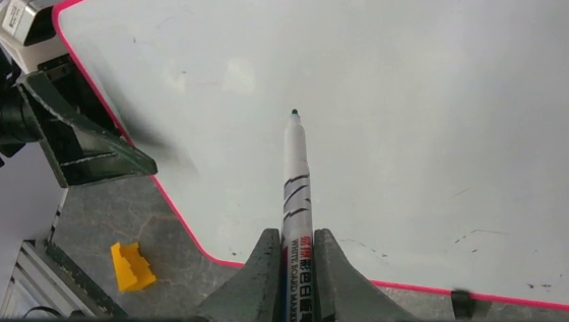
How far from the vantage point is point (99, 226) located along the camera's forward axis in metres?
0.679

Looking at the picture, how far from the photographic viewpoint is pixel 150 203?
61.7 cm

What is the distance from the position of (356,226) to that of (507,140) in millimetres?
143

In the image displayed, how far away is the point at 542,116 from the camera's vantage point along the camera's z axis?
0.746 feet

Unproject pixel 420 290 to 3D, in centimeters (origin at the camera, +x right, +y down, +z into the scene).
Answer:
(11.5, 10.9, 36.1)

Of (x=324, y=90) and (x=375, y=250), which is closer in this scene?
(x=324, y=90)

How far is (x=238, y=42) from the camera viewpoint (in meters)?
0.297

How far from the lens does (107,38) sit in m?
0.360

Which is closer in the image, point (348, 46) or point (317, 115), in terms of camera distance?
point (348, 46)

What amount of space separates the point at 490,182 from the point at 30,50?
0.383 metres

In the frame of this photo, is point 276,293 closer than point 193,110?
Yes

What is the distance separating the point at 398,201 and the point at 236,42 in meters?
0.158

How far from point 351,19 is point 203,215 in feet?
0.905

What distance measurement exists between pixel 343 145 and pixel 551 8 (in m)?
0.148

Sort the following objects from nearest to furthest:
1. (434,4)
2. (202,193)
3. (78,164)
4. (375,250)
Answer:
1. (434,4)
2. (375,250)
3. (78,164)
4. (202,193)

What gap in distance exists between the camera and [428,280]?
13.72 inches

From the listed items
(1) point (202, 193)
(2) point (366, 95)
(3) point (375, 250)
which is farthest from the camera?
(1) point (202, 193)

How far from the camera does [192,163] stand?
41.0 centimetres

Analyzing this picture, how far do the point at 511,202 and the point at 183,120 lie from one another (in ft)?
0.852

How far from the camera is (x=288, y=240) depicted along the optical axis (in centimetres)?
12.8

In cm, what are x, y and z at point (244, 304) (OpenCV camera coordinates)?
(-0.8, 2.8, 8.4)

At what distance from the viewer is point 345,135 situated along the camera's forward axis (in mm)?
301

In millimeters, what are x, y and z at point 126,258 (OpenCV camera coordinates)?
(-209, 130, 585)
